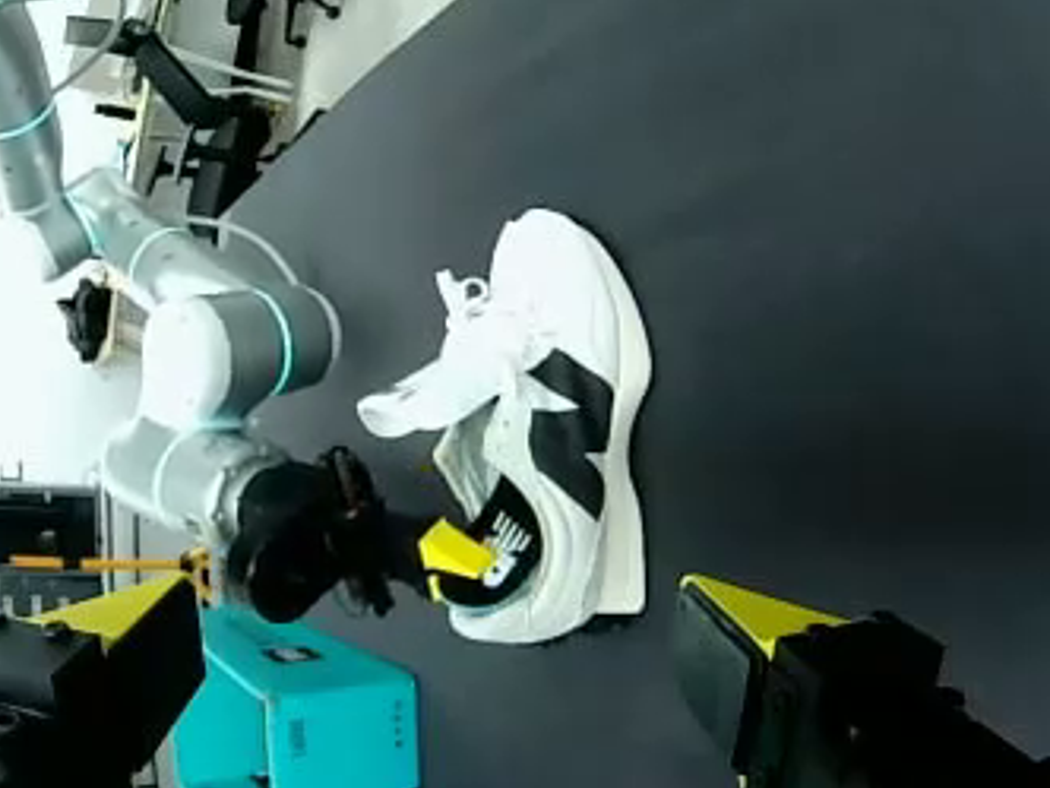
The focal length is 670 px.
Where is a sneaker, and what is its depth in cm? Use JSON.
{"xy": [532, 390], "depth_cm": 39.4}
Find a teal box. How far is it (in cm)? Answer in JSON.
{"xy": [295, 745], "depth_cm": 49.8}
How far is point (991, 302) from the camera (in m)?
0.246
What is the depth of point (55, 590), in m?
2.352
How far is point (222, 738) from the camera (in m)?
0.809
